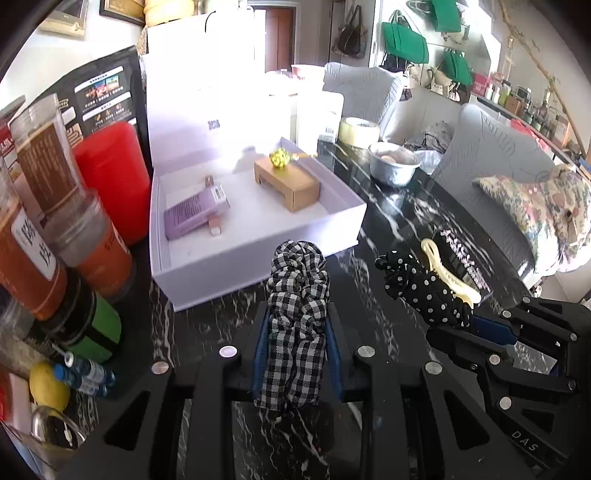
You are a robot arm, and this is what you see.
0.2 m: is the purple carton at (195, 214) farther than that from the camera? yes
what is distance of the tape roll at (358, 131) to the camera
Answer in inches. 17.7 in
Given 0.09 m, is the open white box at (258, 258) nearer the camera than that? no
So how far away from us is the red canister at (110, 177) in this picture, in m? 0.179 m
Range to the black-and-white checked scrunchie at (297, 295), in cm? 10.5 cm
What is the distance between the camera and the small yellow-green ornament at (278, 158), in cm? 28.9 cm
